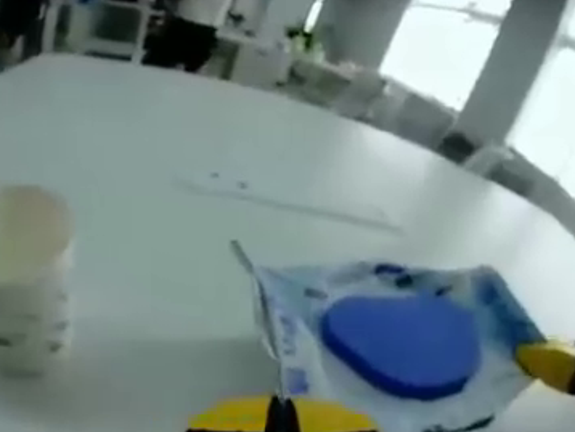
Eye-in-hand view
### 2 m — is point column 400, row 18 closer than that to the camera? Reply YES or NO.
NO

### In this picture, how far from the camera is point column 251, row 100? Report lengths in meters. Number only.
0.768

